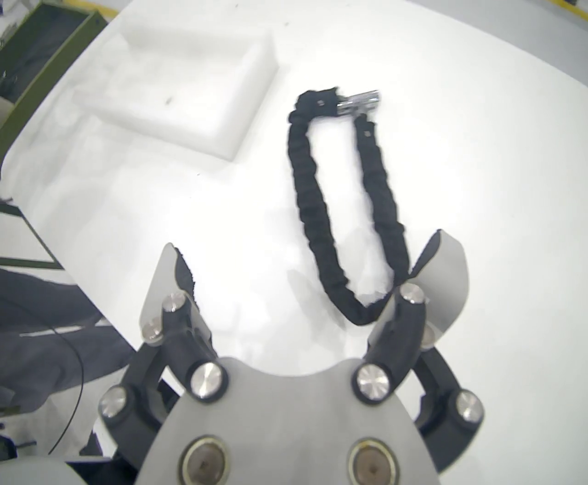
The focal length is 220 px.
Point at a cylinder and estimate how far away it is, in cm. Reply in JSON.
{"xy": [360, 100], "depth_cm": 25.2}
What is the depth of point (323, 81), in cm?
28.3
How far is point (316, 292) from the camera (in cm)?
23.5
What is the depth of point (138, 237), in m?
0.277
